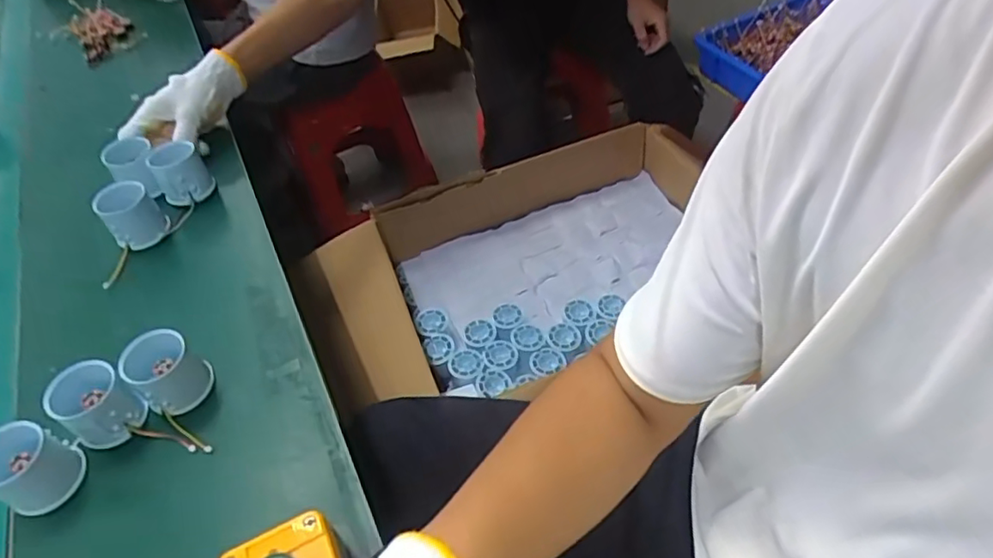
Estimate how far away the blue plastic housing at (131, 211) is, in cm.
62.4
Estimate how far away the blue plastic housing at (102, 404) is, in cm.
47.8
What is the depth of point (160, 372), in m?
0.468
